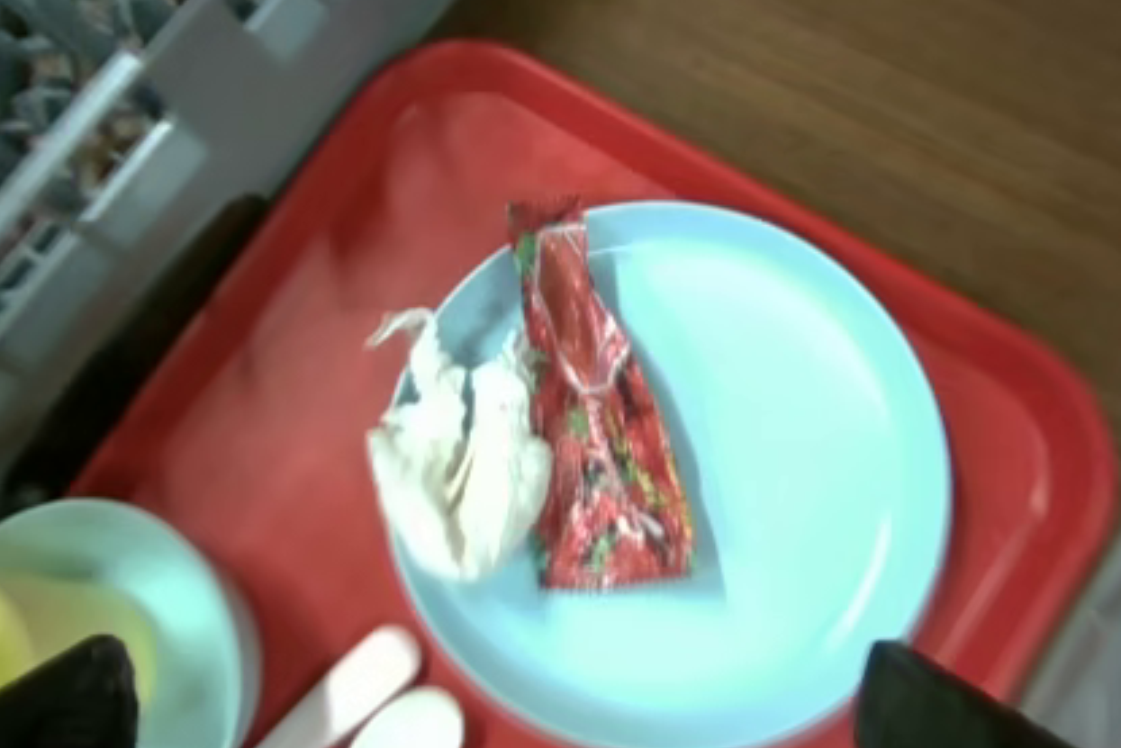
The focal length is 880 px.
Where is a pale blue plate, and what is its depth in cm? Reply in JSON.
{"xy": [684, 671], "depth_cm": 29.0}
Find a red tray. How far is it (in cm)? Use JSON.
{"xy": [468, 130], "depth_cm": 34.6}
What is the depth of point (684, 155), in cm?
31.6
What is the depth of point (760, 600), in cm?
29.1
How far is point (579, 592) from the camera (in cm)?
30.1
